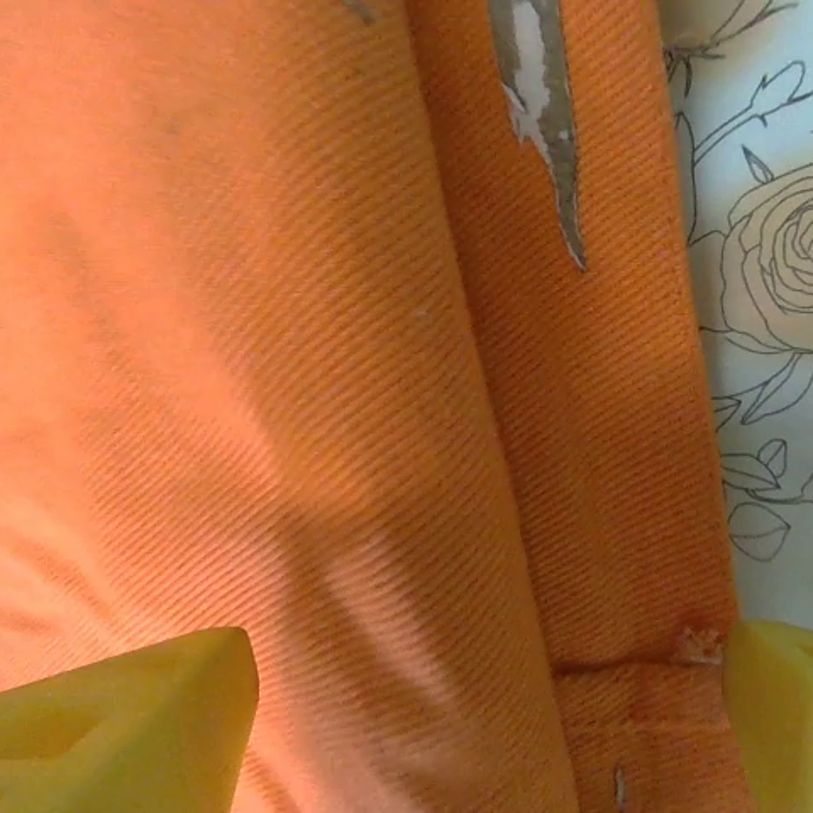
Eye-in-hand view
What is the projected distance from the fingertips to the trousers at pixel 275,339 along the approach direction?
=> About 1cm along the axis.
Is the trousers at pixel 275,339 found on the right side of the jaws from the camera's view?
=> Nope
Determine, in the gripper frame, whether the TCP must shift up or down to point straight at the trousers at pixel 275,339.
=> It's up.
